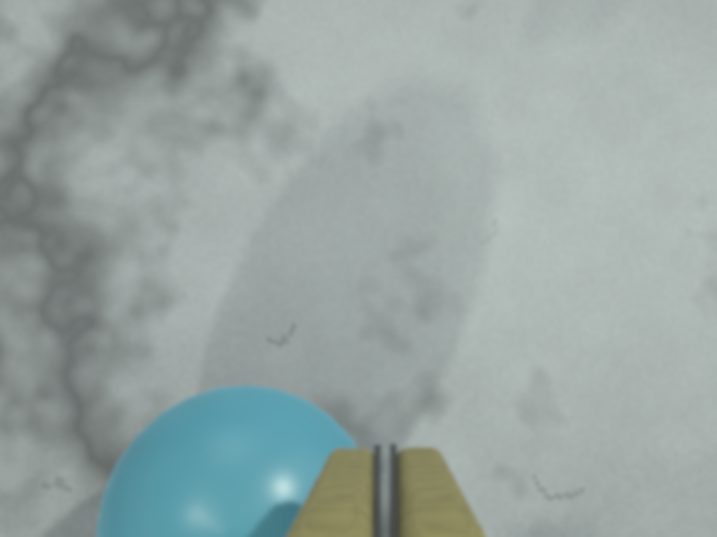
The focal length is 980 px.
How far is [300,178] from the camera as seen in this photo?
0.581ft

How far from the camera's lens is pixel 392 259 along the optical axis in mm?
175

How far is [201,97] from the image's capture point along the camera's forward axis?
0.586 ft

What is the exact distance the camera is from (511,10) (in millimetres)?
186

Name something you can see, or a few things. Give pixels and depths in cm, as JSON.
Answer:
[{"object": "ball", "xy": [205, 515], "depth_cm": 12.7}]
